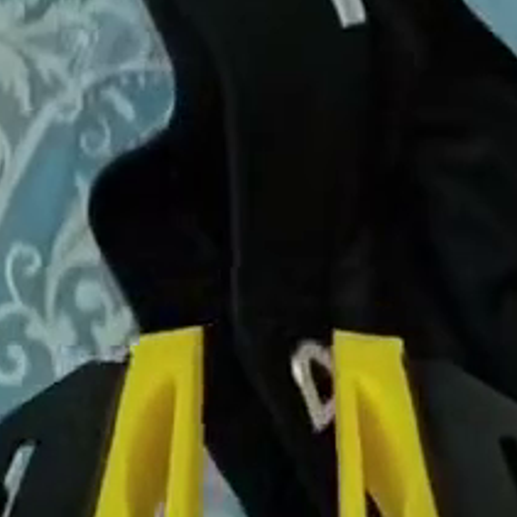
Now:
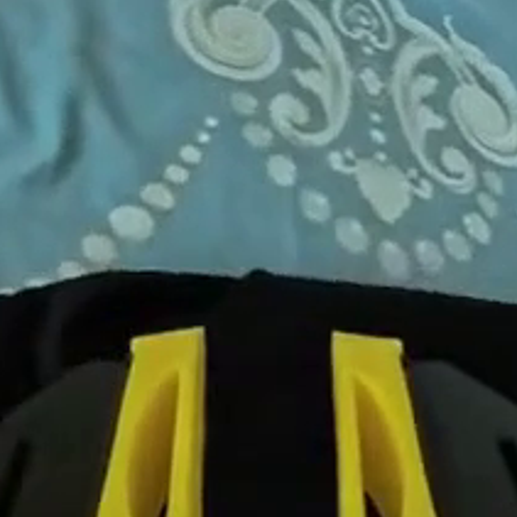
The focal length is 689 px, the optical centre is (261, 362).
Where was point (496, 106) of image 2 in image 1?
out of view
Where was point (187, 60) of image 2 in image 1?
out of view
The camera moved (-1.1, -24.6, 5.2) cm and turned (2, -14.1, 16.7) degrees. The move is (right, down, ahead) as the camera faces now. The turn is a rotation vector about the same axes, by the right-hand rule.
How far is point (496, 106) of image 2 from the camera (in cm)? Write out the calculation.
Match in image 1: out of view, so can't triangulate
Depth: about 39.6 cm
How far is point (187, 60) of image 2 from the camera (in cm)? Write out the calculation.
Match in image 1: out of view, so can't triangulate
Depth: about 32.9 cm
